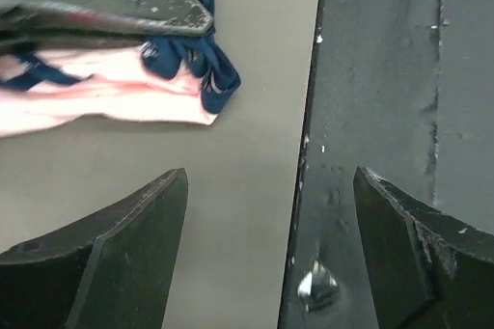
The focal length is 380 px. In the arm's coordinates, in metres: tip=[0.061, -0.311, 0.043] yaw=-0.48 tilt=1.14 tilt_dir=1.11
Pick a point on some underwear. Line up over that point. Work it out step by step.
Underwear: at (172, 78)
Spot straight below the gripper: (272, 187)
Error right in the image ≈ -0.044 m
Error up in the image ≈ 0.047 m
Image right, in the arm's axes = (cos(yaw), sin(yaw)) = (cos(-0.48), sin(-0.48)) = (0.887, -0.462)
Image up, in the arm's axes = (-sin(yaw), cos(yaw)) = (0.462, 0.887)
Move = error right · image right + error up · image up = -0.044 · (0.887, -0.462) + 0.047 · (0.462, 0.887) = (-0.017, 0.062) m
Target = tip + move = (0.061, -0.311) + (-0.017, 0.062) = (0.044, -0.249) m
Length of the move = √((-0.017)² + 0.062²) = 0.064 m
Lined up before the move (within 0.02 m)? 0.064 ≥ 0.02, so no
